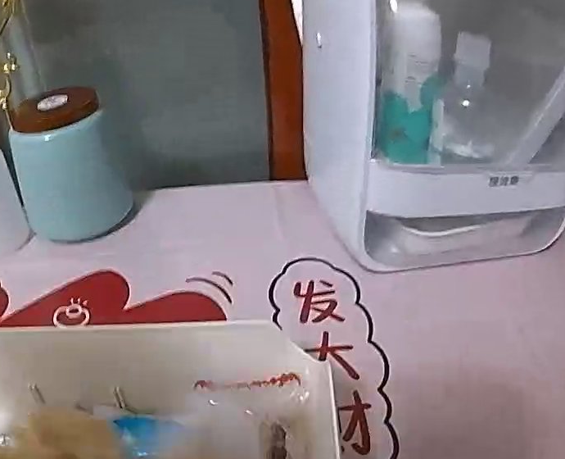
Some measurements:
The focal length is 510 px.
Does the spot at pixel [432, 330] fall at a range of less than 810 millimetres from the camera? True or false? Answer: true
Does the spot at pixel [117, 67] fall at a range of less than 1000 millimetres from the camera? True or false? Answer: true
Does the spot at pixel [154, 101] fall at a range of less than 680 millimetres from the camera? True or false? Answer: true
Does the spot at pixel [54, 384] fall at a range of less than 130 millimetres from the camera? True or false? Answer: false
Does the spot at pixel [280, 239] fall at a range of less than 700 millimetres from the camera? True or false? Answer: true
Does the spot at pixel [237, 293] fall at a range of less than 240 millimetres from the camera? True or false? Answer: false
